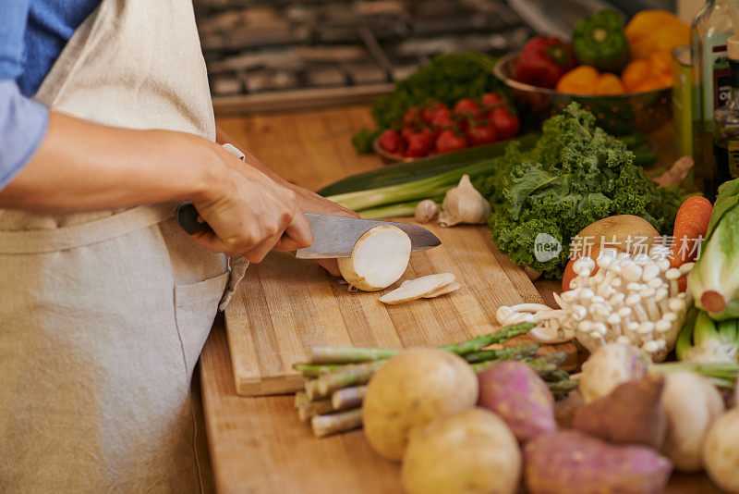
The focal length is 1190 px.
Input: Not the length, the width: how wide is the knife located at (x=324, y=232)?
Output: Somewhere near 0.05 m.
Input: length the knife located at (x=324, y=232) please
Output: close to 0.28 m
Input: Which is closer to the camera if you compare the red bowl of tomatoes located at (x=449, y=128) and the asparagus spear located at (x=387, y=352)?
Output: The closer one is the asparagus spear.
Input: Compare the red bowl of tomatoes located at (x=449, y=128) with the potato located at (x=415, y=396) and say which is bigger.
Output: The red bowl of tomatoes is the bigger object.
Input: Report the longest visible dimension of the metal bowl located at (x=599, y=105).
Output: Around 0.24 m, longest side.
Input: Tell me which of the potato located at (x=415, y=396) and the metal bowl located at (x=599, y=105) is more distant from the lens.
Output: The metal bowl, it's more distant.
Input: Estimate how far the knife located at (x=324, y=232) lies from the asparagus spear located at (x=387, y=352) in the physical scene.
Output: Straight line: 0.20 m.
Input: Length of the asparagus spear located at (x=387, y=352)?
Output: around 0.23 m
